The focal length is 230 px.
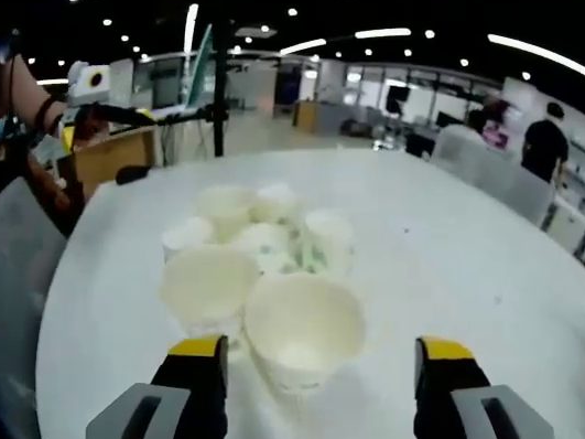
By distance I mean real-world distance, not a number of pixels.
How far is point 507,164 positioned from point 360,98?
5.551 metres

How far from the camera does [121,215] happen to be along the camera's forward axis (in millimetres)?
356

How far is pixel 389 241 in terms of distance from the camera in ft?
1.115

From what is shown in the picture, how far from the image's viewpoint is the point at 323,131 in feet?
16.304

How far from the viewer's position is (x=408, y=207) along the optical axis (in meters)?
0.451

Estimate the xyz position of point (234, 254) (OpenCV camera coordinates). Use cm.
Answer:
(-4.4, 2.6, 17.1)

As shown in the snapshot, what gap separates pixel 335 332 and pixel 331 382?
0.083m

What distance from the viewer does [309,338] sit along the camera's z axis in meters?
0.113

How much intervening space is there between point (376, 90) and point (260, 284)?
615.0 cm

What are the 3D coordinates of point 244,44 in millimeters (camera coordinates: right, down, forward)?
(-1417, -4616, 4815)

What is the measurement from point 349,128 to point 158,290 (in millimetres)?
5527

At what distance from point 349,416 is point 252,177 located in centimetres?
48.4

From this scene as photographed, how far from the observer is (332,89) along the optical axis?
5.246 metres

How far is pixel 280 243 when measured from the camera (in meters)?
0.211

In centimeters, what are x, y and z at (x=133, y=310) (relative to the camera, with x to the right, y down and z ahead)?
(-17.7, 9.3, 19.8)

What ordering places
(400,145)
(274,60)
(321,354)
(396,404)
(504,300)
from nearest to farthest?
(321,354) < (396,404) < (504,300) < (400,145) < (274,60)

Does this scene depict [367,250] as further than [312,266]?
Yes

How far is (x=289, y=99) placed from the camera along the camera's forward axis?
559.7 centimetres

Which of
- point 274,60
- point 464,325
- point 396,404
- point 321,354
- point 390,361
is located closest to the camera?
point 321,354

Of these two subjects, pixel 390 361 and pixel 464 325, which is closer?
pixel 390 361

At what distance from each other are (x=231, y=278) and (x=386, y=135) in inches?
217.34

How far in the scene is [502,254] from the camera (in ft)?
1.058

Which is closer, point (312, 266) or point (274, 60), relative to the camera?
point (312, 266)
